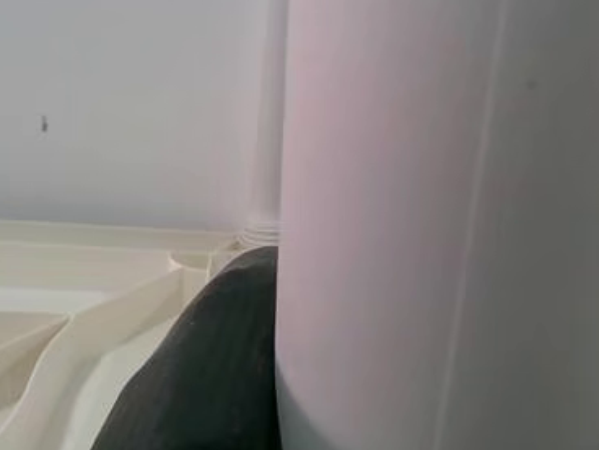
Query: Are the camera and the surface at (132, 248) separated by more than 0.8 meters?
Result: no
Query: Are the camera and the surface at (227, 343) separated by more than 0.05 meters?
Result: yes
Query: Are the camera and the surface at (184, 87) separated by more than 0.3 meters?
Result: yes
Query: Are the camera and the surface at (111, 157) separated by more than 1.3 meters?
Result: no
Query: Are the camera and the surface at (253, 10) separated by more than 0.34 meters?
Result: yes
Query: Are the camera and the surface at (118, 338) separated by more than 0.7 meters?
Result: no
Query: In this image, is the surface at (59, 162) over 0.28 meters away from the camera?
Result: yes
